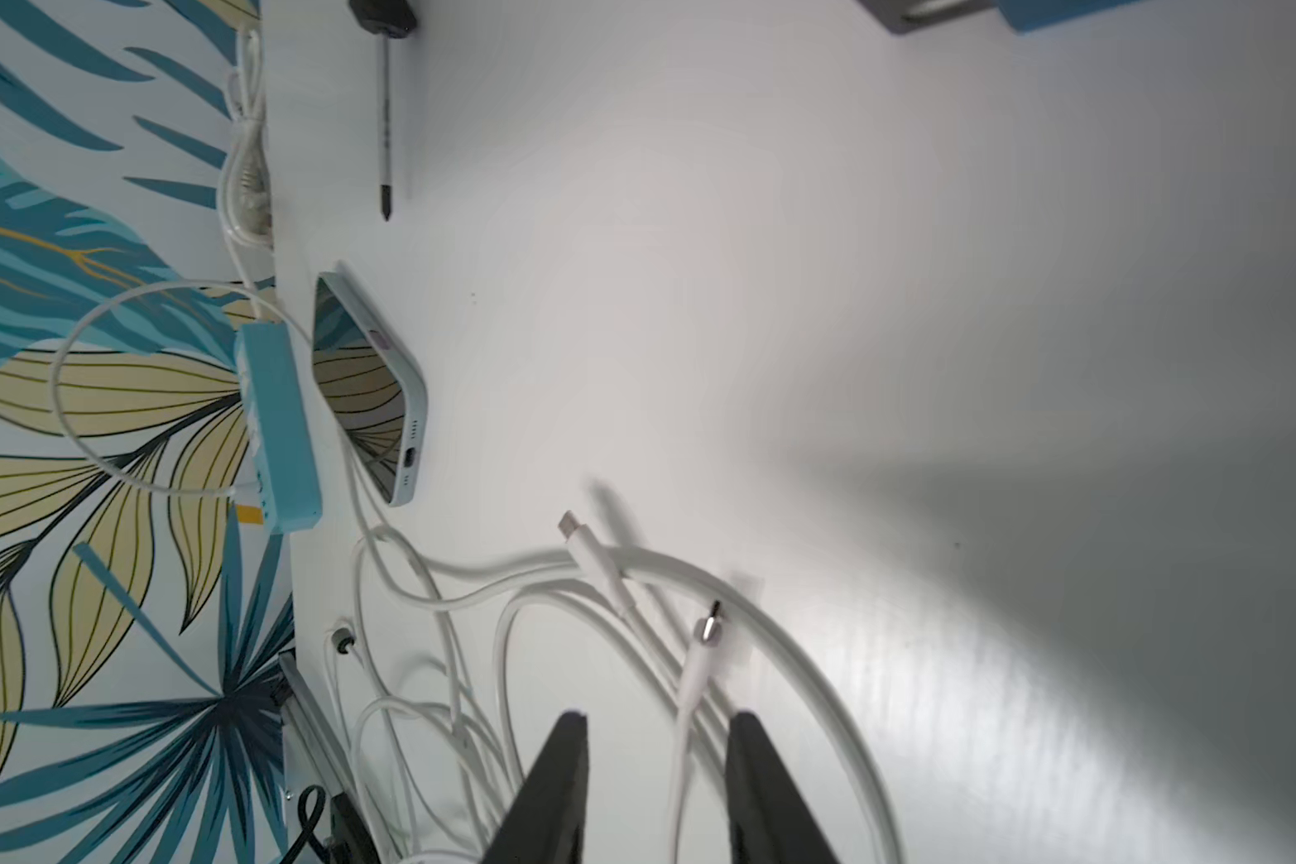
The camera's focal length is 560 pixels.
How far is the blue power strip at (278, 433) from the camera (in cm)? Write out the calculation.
Actual size ~ 16.2 cm
Edge pixels: (257, 323), (297, 530)
Apparent size = sqrt((297 - 257)**2 + (530 - 323)**2) = 211 px
Depth = focal length * actual size / apparent size = 560 * 16.2 / 211 = 43.0 cm
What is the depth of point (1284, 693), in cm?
8.1
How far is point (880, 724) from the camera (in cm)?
12.5
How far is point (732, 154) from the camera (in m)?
0.140
